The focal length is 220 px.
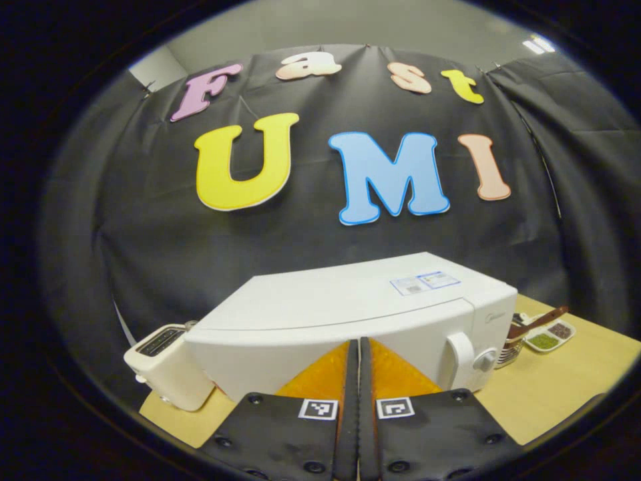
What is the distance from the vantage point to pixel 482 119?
1.905 ft

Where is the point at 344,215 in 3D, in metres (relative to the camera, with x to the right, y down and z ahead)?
(0.064, -0.078, 0.576)

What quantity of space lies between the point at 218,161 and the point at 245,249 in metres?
0.32

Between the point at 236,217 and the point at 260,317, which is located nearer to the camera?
the point at 260,317

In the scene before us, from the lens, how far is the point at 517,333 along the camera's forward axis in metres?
0.24

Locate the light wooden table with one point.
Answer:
(556,381)

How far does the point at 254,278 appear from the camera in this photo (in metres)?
0.47

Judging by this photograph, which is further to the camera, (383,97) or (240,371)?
(383,97)

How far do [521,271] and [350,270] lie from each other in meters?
0.71

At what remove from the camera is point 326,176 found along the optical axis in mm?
572

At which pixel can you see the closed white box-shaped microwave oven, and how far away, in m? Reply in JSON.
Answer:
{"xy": [343, 321], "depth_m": 0.216}

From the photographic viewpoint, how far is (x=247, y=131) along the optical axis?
569mm

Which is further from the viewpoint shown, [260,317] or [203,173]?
[203,173]

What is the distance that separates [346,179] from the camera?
57.3cm

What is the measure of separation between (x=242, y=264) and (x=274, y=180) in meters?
0.27

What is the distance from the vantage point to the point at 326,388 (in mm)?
84

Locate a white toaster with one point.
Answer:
[166, 364]

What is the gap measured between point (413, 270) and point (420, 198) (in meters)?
0.34

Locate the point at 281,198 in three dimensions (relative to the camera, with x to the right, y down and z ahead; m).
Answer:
(-0.109, -0.130, 0.568)

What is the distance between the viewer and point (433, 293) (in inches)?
9.35
